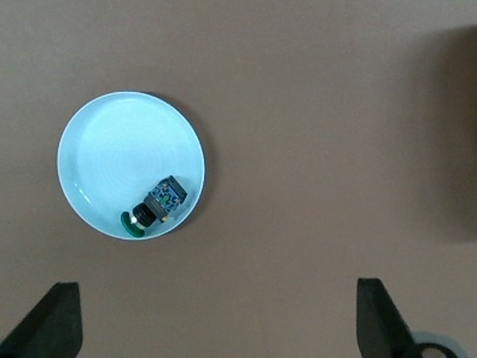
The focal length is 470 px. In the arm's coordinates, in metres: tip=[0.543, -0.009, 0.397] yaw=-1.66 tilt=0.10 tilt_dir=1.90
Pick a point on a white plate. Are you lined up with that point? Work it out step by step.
White plate: pixel (128, 139)
Going straight down, the gripper lands at: (275, 118)
Offset right in the image ≈ -0.184 m
Offset up in the image ≈ -0.026 m
Image right, in the arm's axes = (cos(yaw), sin(yaw)) = (cos(-1.66), sin(-1.66)) = (-0.089, -0.996)
Image up, in the arm's axes = (-sin(yaw), cos(yaw)) = (0.996, -0.089)
Move = offset right × image right + offset up × image up = -0.184 × (-0.089, -0.996) + (-0.026) × (0.996, -0.089) = (-0.010, 0.186) m
Goal = tip + move = (0.543, -0.009) + (-0.010, 0.186) = (0.533, 0.177) m
Length of the move = √((-0.010)² + 0.186²) = 0.186 m
Lined up (within 0.02 m)? 0.186 ≥ 0.02, so no
